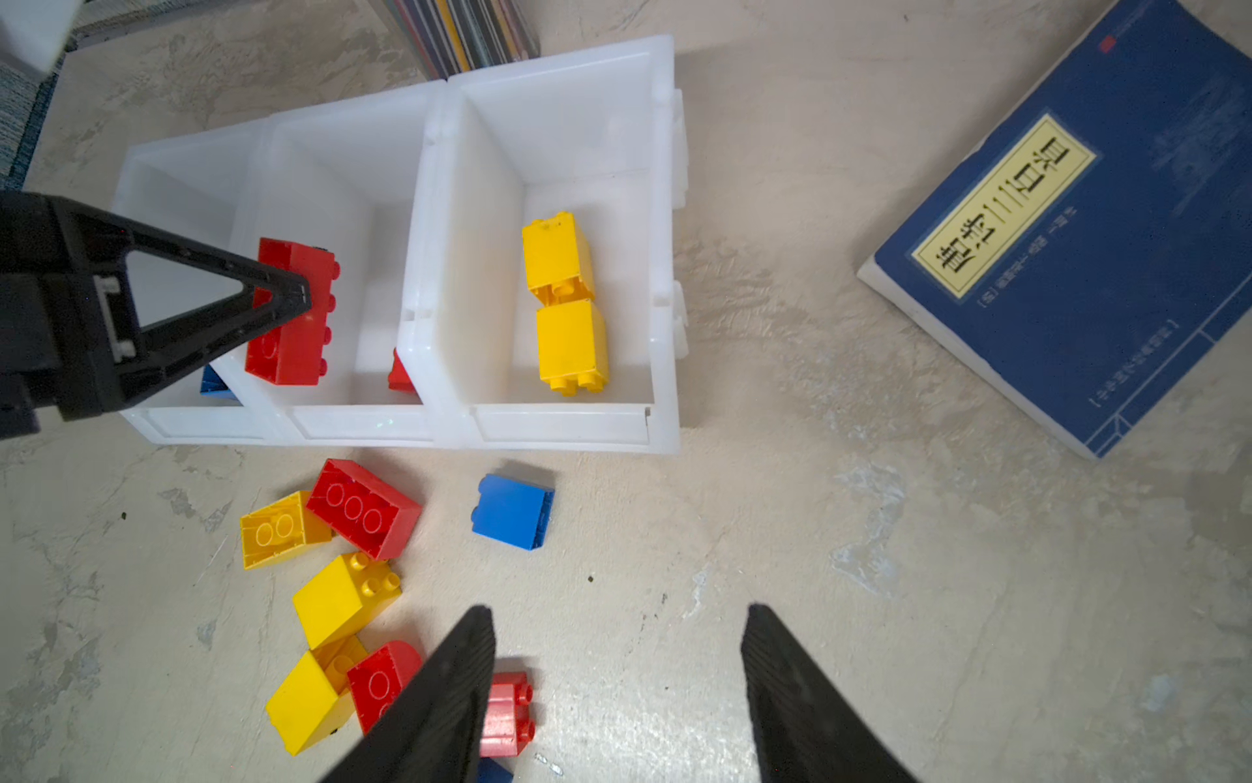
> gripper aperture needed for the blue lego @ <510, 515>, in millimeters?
About 42 millimeters.
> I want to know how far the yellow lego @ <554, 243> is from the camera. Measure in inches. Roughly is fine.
Close to 10 inches.
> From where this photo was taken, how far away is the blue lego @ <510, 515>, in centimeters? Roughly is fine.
About 25 centimeters.
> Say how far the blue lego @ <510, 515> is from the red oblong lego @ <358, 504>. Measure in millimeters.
102 millimeters or so.
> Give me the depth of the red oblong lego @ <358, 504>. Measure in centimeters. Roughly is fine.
The depth is 27 centimeters.
